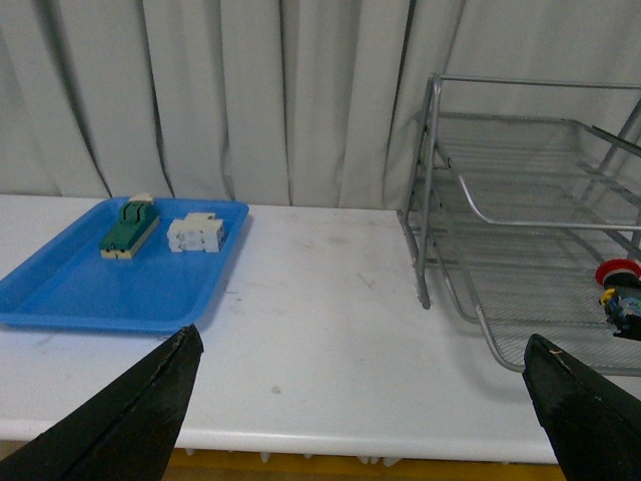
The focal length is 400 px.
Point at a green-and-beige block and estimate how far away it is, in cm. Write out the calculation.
Location: (127, 225)
Endpoints: (118, 219), (146, 241)
Size in pixels = √((146 − 118)² + (241 − 219)²) = 36 px
Physical size ≈ 5.8 cm
Distance from the camera = focal length × physical size / size in pixels = 400 × 5.8 / 36 = 64.4 cm
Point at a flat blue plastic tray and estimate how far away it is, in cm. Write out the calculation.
Location: (70, 292)
Endpoints: (25, 260), (223, 268)
Size in pixels = √((223 − 25)² + (268 − 260)²) = 198 px
Physical size ≈ 26.8 cm
Distance from the camera = focal length × physical size / size in pixels = 400 × 26.8 / 198 = 54.1 cm
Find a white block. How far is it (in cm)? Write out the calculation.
Location: (195, 231)
Endpoints: (167, 232), (224, 232)
Size in pixels = 224 − 167 = 57 px
Physical size ≈ 8.4 cm
Distance from the camera = focal length × physical size / size in pixels = 400 × 8.4 / 57 = 58.9 cm
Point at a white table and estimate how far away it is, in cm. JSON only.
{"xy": [321, 292], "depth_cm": 54.0}
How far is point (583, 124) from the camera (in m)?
0.619
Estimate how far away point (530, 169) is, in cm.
68.2
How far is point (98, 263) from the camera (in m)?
0.582
